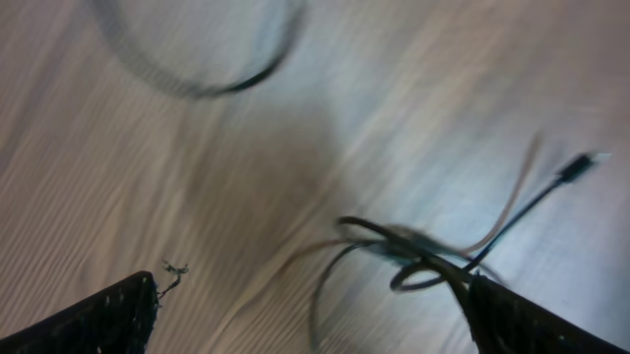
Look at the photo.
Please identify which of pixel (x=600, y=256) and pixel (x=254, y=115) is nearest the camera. Pixel (x=254, y=115)
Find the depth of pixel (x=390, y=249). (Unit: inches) 10.4 in
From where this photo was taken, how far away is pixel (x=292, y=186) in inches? 9.9 in
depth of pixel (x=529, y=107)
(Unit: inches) 9.8 in
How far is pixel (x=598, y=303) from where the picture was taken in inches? 11.3 in
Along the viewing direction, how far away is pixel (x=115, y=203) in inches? 9.7 in
